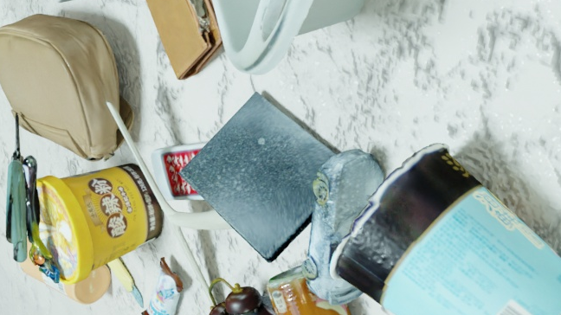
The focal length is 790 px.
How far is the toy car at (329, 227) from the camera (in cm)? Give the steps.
Opposite edges: (360, 149), (329, 304)
Real span across the line of sight ≈ 11.6 cm
Apparent span = √((360 − 329)² + (304 − 149)²) = 158 px
Depth = focal length × real span ÷ apparent span = 790 × 11.6 ÷ 158 = 58.0 cm
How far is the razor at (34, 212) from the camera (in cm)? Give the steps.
Opposite edges: (26, 156), (53, 282)
Real span across the line of sight ≈ 13.5 cm
Apparent span = √((53 − 26)² + (282 − 156)²) = 129 px
Depth = focal length × real span ÷ apparent span = 790 × 13.5 ÷ 129 = 82.7 cm
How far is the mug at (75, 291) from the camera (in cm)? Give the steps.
Opposite edges: (20, 267), (111, 275)
Real span across the line of sight ≈ 12.1 cm
Apparent span = √((111 − 20)² + (275 − 267)²) = 91 px
Depth = focal length × real span ÷ apparent span = 790 × 12.1 ÷ 91 = 105.0 cm
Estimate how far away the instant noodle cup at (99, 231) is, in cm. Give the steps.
Opposite edges: (40, 237), (150, 187)
Real span across the line of sight ≈ 13.3 cm
Apparent span = √((150 − 40)² + (237 − 187)²) = 121 px
Depth = focal length × real span ÷ apparent span = 790 × 13.3 ÷ 121 = 86.8 cm
